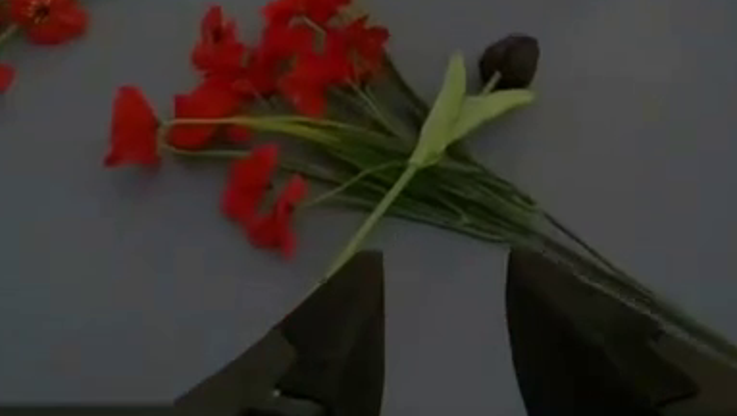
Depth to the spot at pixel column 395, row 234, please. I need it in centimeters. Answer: It's about 31.2 cm away.
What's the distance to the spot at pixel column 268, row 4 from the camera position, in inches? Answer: Estimated at 13.9 in.
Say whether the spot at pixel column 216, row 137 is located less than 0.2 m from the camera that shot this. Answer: No.
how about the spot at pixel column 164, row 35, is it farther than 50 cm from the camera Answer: No.
